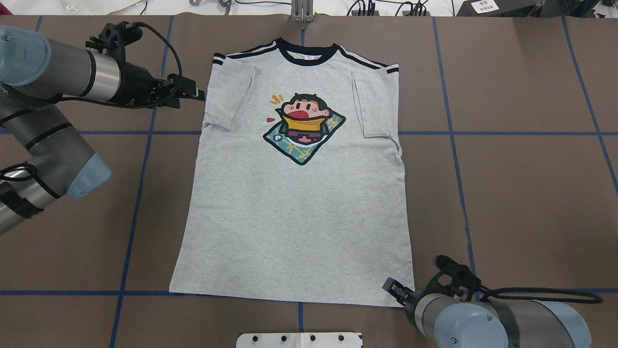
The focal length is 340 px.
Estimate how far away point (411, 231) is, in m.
0.811
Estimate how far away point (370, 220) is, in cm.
81.9
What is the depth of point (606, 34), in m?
1.029
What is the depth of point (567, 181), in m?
0.860
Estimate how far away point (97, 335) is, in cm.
71.8
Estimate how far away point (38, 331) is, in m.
0.717
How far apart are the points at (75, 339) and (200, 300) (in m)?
0.264
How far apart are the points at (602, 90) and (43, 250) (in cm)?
151.5
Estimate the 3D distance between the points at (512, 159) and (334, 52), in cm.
56.5
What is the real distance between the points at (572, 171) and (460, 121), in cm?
30.1
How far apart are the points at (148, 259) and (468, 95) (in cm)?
93.0
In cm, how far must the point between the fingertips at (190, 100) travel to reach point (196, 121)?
18.8
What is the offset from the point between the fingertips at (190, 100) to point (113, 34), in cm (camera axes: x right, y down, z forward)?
-7.8, -8.0, -15.1
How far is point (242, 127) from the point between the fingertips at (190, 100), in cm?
19.4
